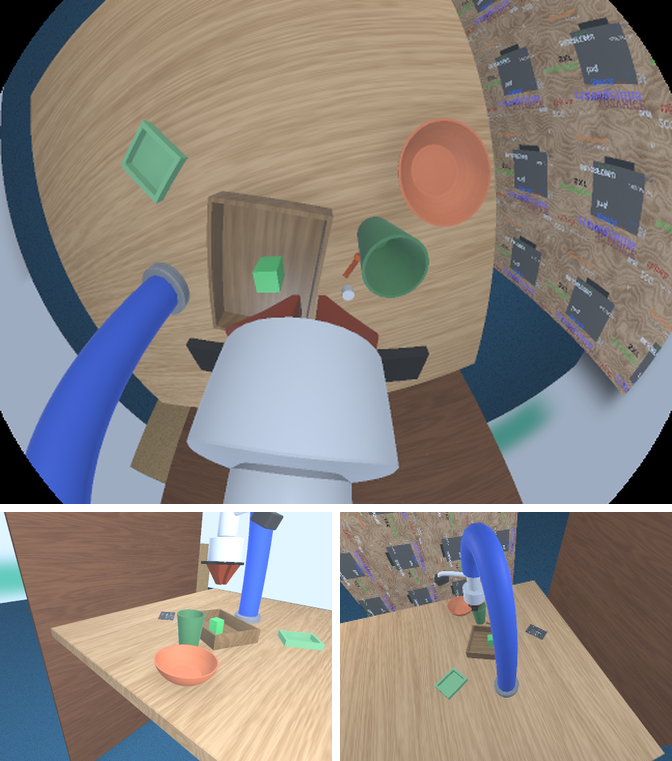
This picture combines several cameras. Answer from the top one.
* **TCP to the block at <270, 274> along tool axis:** 11 centimetres
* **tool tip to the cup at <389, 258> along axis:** 13 centimetres
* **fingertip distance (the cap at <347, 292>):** 18 centimetres
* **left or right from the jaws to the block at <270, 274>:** Left
